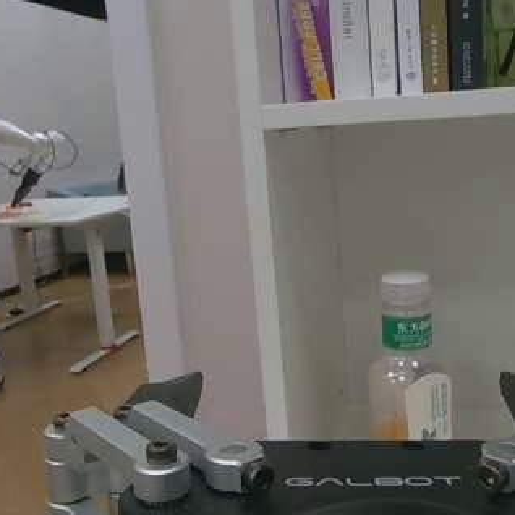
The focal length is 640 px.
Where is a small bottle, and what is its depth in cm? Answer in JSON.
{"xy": [405, 360], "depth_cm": 51.4}
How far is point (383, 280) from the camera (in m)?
0.517
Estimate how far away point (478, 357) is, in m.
0.721
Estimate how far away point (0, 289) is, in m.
4.440
